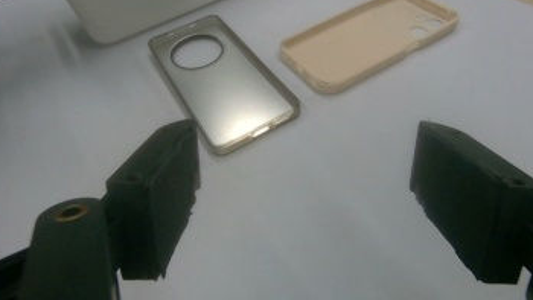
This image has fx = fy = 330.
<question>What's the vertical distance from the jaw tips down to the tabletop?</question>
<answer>Around 111 mm</answer>
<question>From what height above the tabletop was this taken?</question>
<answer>Around 200 mm</answer>
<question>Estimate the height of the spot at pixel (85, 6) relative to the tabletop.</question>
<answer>Around 50 mm</answer>
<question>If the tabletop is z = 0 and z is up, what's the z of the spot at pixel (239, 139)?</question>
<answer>Around 0 mm</answer>
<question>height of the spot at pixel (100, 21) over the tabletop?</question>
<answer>Around 31 mm</answer>
